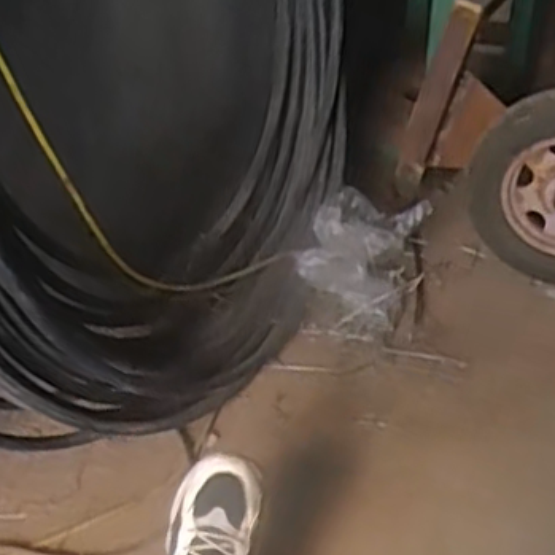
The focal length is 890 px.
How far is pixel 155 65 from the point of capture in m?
1.439

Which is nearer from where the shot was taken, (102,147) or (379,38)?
(102,147)

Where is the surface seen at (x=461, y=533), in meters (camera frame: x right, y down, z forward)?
(0.226, 0.317, 1.093)

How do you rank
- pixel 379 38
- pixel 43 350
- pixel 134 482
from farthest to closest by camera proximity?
pixel 379 38 → pixel 134 482 → pixel 43 350

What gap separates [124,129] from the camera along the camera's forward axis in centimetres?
140.1

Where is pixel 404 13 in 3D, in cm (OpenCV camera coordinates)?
(27.7, -57.9, 204.2)

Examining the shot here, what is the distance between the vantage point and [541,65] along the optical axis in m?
2.207

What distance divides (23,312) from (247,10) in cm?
89.4

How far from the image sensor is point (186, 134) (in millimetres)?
1571

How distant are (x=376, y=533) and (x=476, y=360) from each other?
381 millimetres

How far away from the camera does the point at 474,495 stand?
114.5 centimetres

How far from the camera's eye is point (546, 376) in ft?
4.392

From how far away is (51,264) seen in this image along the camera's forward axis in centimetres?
114.3

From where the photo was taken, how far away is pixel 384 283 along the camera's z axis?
1455 mm

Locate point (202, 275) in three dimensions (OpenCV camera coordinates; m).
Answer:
(-0.120, -0.001, 1.405)

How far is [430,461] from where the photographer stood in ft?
3.920

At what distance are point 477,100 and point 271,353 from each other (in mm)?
538

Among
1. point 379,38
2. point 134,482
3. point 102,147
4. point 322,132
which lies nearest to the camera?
point 134,482

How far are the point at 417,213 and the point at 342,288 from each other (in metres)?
0.188

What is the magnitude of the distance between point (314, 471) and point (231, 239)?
0.433 meters

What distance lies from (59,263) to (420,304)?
1.994ft

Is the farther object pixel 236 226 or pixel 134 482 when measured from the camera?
pixel 236 226
